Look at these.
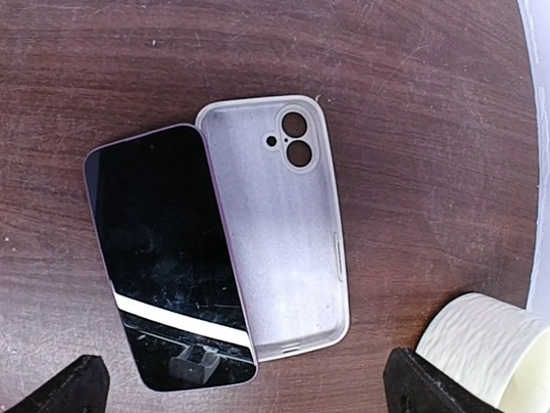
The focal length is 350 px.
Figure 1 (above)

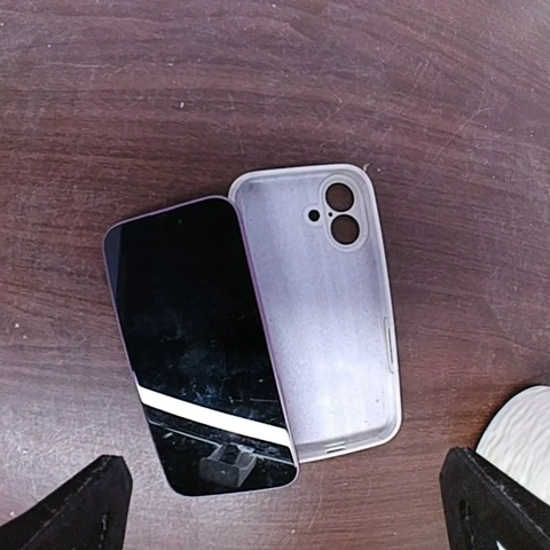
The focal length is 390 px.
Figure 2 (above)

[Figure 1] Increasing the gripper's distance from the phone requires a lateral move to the right.
